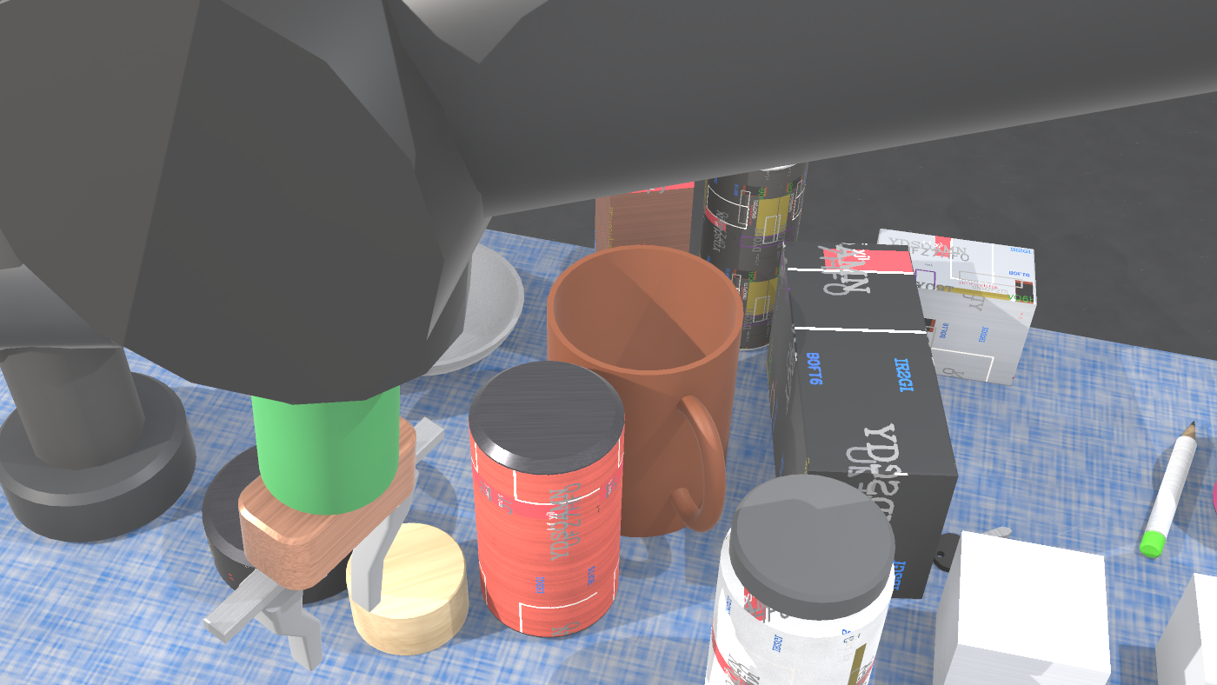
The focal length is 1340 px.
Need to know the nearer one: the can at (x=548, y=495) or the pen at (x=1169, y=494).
The can.

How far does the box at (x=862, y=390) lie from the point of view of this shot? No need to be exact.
Approximately 62 centimeters.

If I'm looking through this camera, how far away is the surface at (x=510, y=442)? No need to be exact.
Approximately 55 centimeters.

